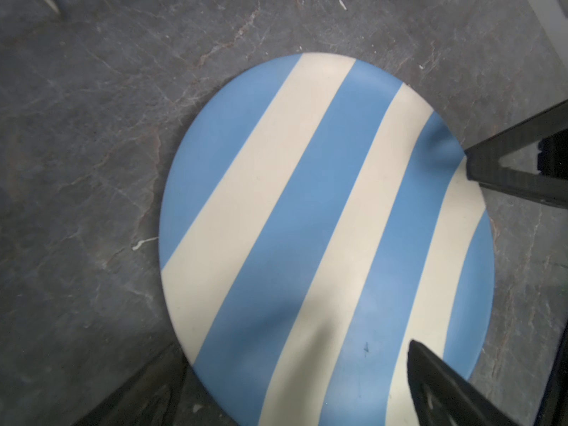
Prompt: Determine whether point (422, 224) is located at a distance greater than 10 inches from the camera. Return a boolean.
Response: False

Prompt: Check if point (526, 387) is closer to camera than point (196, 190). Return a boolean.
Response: False

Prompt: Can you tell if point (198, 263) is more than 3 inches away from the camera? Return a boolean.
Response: True

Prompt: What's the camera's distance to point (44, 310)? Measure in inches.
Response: Roughly 3.7 inches from the viewpoint.

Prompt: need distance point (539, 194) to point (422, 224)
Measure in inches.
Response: Around 2.3 inches, point to point.

